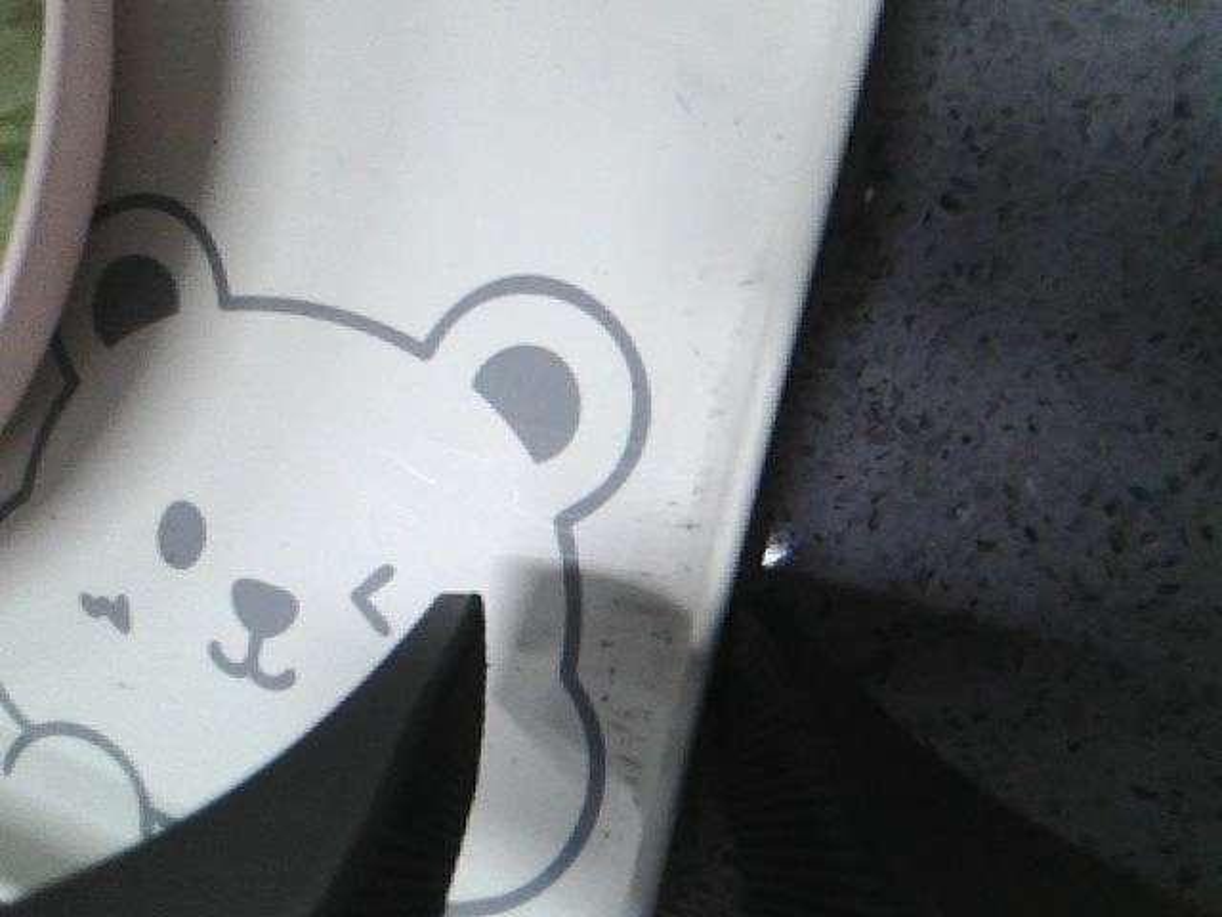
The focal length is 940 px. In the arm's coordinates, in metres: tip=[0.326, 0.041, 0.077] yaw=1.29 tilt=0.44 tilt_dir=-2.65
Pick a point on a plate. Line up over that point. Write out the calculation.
Plate: pixel (430, 319)
Where the gripper would land: (632, 649)
Offset right in the picture ~ -0.033 m
Offset up in the picture ~ 0.046 m
Picture right, in the arm's axes = (cos(yaw), sin(yaw)) = (cos(1.29), sin(1.29)) = (0.277, 0.961)
Picture up, in the arm's axes = (-sin(yaw), cos(yaw)) = (-0.961, 0.277)
Move = offset right * picture right + offset up * picture up = -0.033 * (0.277, 0.961) + 0.046 * (-0.961, 0.277) = (-0.053, -0.019) m
Target = tip + move = (0.326, 0.041) + (-0.053, -0.019) = (0.273, 0.022) m
Length of the move = sqrt((-0.053)**2 + (-0.019)**2) = 0.056 m
Lined up before moving (within 0.02 m)? 0.056 >= 0.02, so no
